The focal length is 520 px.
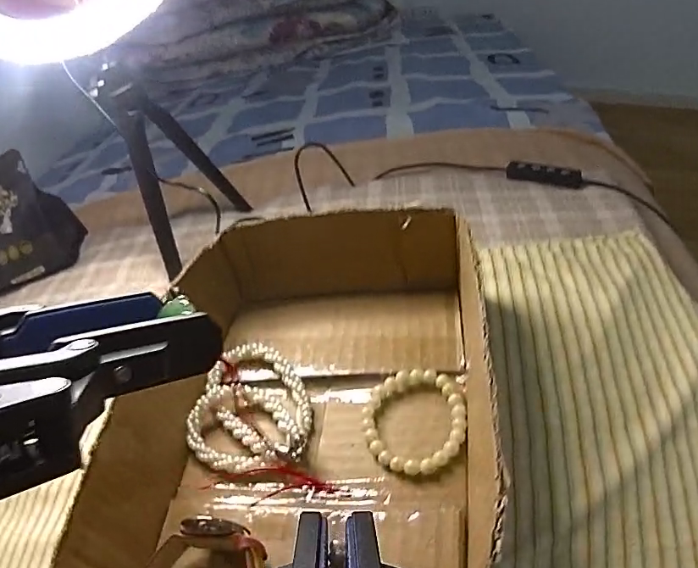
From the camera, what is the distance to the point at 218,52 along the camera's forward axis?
108.7 centimetres

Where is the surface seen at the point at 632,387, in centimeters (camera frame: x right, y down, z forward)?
(15.7, 5.0, 25.4)

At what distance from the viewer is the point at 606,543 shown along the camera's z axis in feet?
0.633

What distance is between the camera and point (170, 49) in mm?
1077

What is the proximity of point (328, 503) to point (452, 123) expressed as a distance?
53.1 centimetres

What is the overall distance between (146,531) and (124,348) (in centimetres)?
14.4

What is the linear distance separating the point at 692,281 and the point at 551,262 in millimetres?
120

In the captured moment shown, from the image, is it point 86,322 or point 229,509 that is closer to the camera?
point 86,322

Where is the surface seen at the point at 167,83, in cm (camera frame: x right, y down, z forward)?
(-41.7, -49.2, 112.7)

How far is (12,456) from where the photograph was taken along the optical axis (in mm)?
78

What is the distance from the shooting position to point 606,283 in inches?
12.58

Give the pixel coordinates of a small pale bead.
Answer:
(338, 561)

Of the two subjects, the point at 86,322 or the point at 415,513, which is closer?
the point at 86,322

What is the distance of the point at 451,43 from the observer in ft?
3.478

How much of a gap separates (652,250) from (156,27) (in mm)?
1114

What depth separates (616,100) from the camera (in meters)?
1.519

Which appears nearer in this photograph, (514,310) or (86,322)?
(86,322)

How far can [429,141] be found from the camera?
0.560m

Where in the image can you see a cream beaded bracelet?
(415, 424)
